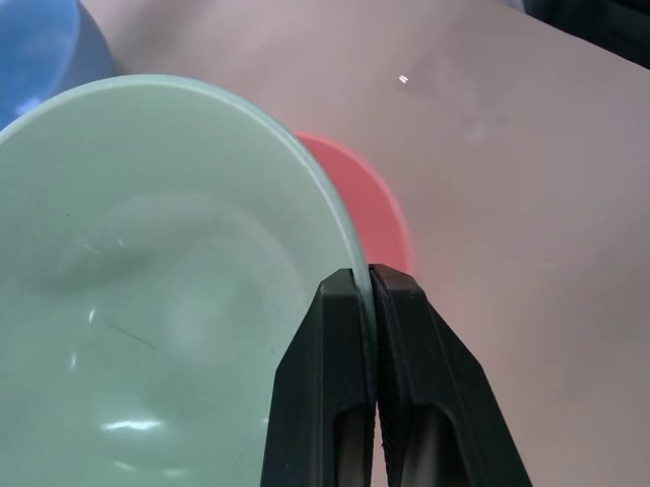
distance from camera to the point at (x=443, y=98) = 219 mm
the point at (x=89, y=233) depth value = 134 mm
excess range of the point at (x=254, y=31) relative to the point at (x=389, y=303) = 204 mm
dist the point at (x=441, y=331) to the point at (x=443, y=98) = 184 mm
